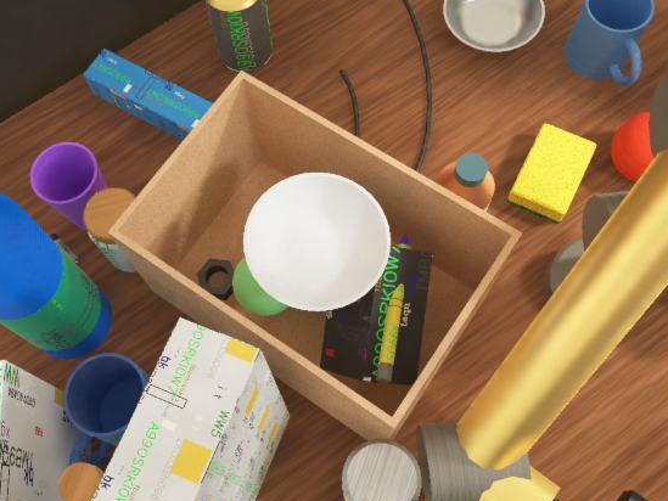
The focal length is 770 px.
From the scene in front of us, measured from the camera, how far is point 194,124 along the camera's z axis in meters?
0.858

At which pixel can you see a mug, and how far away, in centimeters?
[604,44], 85.8 centimeters

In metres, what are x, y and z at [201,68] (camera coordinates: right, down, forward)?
(-0.162, -0.221, 0.933)

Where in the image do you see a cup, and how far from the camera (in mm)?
(67, 179), 835 mm

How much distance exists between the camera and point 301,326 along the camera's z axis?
813 mm

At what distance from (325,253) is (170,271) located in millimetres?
144

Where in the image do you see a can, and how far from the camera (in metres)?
[239, 16], 0.827 metres

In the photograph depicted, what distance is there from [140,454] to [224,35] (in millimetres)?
528

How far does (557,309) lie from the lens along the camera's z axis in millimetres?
590

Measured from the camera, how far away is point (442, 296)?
2.700 ft

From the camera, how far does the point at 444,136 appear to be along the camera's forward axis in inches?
35.18

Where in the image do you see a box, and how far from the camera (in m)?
(145, 94), 0.873 m

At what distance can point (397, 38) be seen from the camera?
37.11 inches

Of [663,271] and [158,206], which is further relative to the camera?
[158,206]

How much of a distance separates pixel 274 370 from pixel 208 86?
1.202 ft

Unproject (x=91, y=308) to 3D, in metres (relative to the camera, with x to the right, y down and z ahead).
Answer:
(-0.242, 0.058, 0.757)

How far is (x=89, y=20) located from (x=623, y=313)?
0.702 m

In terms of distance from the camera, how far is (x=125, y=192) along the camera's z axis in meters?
0.768

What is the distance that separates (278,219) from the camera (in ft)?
2.350
